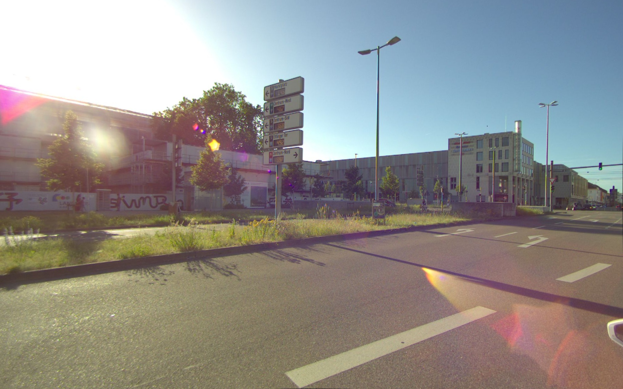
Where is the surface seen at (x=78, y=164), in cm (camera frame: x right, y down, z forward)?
(-1404, -185, 1907)

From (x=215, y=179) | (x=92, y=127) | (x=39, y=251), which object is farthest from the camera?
(x=92, y=127)

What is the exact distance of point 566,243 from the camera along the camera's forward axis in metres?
10.5

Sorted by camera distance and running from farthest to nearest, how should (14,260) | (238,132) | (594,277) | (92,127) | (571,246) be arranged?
(92,127)
(238,132)
(571,246)
(594,277)
(14,260)

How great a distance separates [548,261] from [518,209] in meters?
22.7

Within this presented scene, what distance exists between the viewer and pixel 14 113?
58908 mm

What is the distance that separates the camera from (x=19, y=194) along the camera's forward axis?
3232 cm

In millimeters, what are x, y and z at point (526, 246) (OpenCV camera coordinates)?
(6375, 1427, 9600)

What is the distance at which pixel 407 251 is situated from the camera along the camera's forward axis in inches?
326

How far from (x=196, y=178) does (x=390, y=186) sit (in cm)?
2674

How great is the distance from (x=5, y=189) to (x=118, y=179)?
27620 millimetres

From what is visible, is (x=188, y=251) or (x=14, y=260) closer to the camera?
(x=14, y=260)

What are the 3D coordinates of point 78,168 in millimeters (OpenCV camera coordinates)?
(-14087, -1640, 19116)

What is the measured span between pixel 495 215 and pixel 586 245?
12.7 meters

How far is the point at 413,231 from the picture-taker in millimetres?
12421

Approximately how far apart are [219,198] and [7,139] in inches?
1089

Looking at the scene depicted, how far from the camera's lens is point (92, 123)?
224ft

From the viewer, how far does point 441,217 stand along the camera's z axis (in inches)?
699

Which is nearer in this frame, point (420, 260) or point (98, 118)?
point (420, 260)

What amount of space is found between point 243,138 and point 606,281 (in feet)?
188

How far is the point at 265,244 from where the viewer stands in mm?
8557

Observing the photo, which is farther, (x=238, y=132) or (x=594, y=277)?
(x=238, y=132)

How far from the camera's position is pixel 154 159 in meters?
41.4
